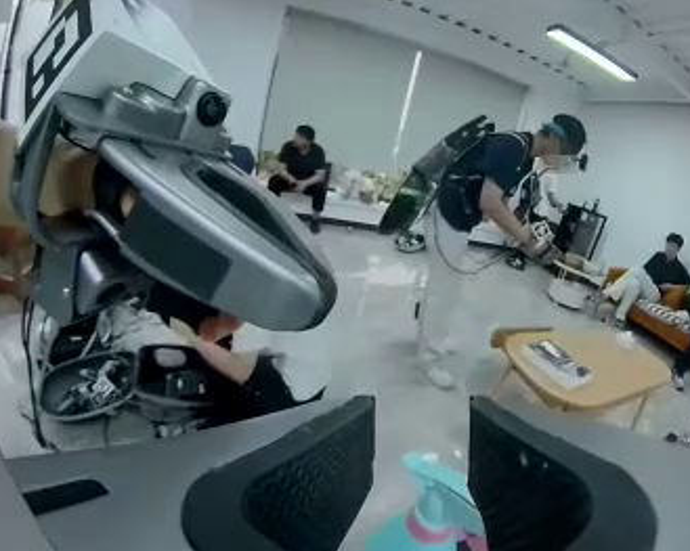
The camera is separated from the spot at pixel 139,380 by 1.14 m.
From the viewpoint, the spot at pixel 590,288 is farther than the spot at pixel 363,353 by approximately 0.79 m.
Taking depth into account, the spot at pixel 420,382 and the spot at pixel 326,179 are 2.66 m apart.
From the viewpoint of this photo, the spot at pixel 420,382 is 1.59 m away.
